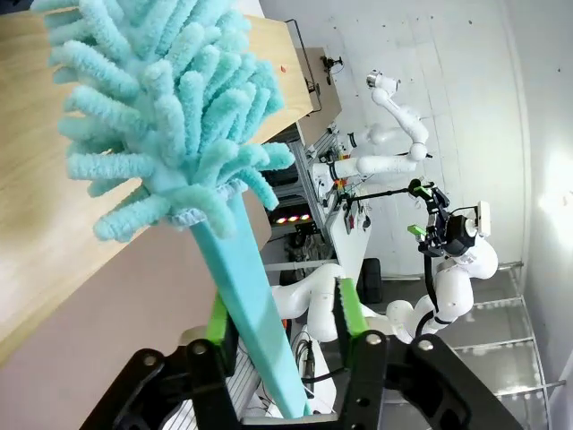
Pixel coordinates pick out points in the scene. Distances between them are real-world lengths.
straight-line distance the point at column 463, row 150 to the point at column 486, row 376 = 227 centimetres.
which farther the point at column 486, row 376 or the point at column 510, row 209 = The point at column 510, row 209.
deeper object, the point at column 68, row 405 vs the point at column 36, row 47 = The point at column 68, row 405.
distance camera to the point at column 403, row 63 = 275 centimetres.
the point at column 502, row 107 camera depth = 261 centimetres.
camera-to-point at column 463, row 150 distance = 296 centimetres.
